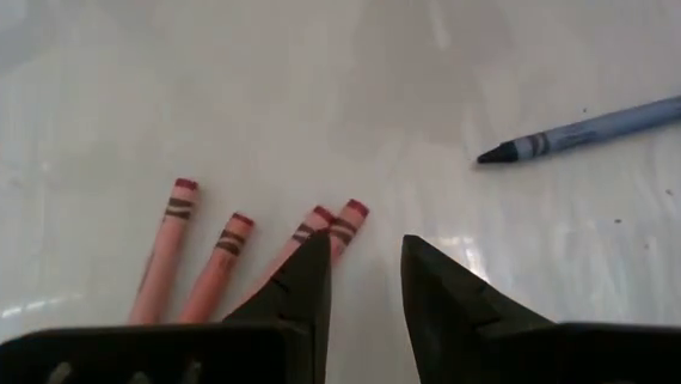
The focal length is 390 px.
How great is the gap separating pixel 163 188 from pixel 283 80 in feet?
0.208

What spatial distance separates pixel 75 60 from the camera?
16.5cm

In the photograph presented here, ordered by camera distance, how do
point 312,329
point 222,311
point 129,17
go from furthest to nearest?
point 129,17 > point 222,311 > point 312,329

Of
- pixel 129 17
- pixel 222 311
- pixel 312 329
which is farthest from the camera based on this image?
pixel 129 17

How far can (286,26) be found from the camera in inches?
6.44

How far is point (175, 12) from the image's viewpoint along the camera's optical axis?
16.9 centimetres

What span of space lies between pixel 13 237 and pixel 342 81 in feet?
0.458

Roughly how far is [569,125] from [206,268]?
0.451 ft

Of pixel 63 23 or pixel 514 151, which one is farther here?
pixel 63 23

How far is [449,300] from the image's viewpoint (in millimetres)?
71

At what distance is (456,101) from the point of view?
0.149 metres

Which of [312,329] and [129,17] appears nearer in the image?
[312,329]

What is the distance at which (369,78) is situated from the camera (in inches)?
6.07

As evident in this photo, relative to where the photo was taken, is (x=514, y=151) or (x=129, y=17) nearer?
(x=514, y=151)

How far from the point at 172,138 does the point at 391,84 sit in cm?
8.9

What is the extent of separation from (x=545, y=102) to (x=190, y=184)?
0.136 meters

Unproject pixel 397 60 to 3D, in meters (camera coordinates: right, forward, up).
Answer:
(0.023, 0.156, 0.053)

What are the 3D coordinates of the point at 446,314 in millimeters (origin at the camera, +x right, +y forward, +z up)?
(19, 72, -23)

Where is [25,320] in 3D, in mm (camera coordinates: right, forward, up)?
(-111, 132, -45)

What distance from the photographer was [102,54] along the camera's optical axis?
6.50 inches

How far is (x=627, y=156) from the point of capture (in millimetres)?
139

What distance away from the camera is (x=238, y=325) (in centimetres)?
3.6

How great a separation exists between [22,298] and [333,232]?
4.52 inches
